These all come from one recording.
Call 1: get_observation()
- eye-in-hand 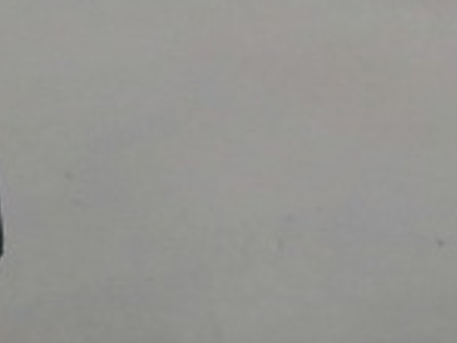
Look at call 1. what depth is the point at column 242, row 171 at 192 millimetres
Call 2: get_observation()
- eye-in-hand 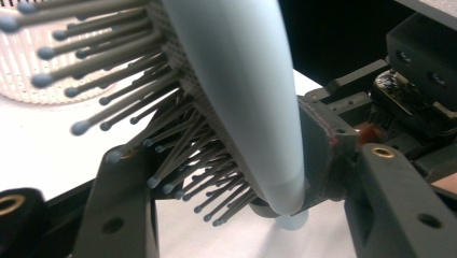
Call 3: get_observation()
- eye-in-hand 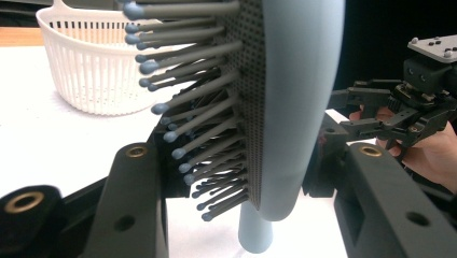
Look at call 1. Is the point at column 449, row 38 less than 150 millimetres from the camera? No
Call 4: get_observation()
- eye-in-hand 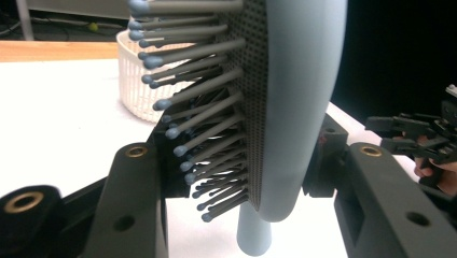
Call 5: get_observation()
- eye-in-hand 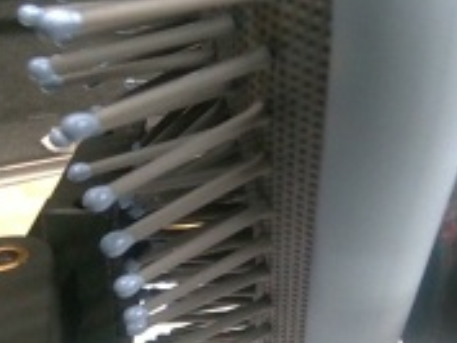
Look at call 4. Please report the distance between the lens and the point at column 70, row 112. 284 millimetres
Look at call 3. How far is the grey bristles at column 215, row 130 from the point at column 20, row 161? 229 millimetres
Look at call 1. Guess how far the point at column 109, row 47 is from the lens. 238 millimetres
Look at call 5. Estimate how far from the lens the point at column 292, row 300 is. 80 millimetres
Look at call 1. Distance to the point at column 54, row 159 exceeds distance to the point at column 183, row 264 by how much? 28 millimetres
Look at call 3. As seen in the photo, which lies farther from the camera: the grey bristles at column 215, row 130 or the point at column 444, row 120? The point at column 444, row 120
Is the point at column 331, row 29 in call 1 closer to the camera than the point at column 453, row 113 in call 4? Yes
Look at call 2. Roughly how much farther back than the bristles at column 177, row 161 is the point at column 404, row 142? 37 millimetres
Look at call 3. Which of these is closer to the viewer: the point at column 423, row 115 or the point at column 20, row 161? The point at column 20, row 161
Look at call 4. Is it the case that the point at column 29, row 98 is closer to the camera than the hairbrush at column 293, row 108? No
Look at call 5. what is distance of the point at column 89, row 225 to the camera 80 millimetres
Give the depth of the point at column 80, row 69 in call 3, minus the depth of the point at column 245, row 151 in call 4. 154 millimetres
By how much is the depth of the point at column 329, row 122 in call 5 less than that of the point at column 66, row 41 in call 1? 178 millimetres
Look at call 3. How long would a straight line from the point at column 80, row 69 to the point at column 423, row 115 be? 362 millimetres
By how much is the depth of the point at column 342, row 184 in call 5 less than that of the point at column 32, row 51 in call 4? 311 millimetres
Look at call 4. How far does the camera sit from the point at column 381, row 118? 382 millimetres
